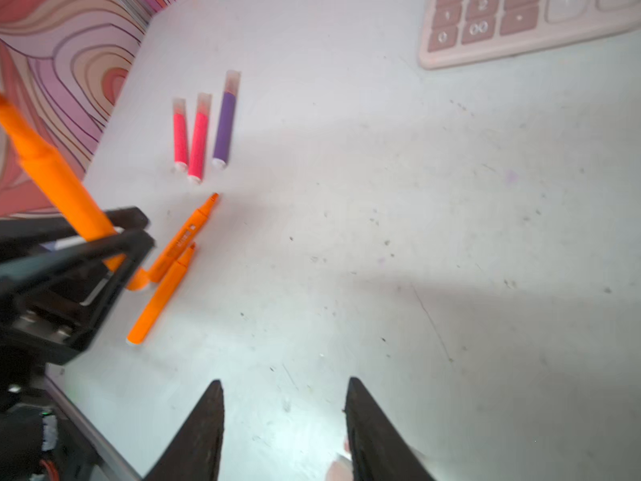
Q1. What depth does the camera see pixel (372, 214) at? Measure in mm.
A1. Somewhere near 209 mm.

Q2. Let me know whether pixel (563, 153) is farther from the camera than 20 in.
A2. No.

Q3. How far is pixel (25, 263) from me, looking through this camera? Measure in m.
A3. It's roughly 0.112 m from the lens.

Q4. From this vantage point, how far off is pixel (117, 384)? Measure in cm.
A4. The camera is 26.0 cm from pixel (117, 384).

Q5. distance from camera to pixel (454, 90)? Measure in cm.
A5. 21.4 cm.

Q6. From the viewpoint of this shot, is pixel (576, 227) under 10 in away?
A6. Yes.

